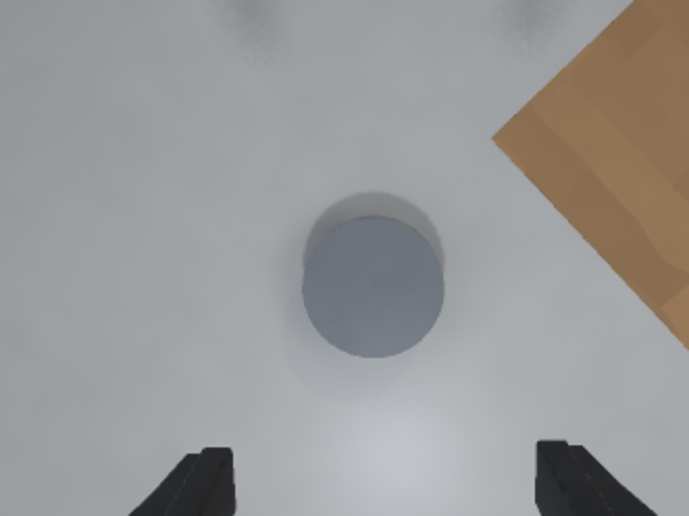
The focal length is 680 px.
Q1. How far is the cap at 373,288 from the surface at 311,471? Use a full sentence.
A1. A string stretched from the cap at 373,288 to the surface at 311,471 would measure 92 mm.

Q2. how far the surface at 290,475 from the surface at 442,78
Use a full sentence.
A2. The estimated distance from the surface at 442,78 to the surface at 290,475 is 183 mm.

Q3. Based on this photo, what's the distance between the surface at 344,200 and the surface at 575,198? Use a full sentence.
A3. The estimated distance from the surface at 575,198 to the surface at 344,200 is 95 mm.

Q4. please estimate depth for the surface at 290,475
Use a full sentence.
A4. The image puts the surface at 290,475 at a depth of 301 mm.

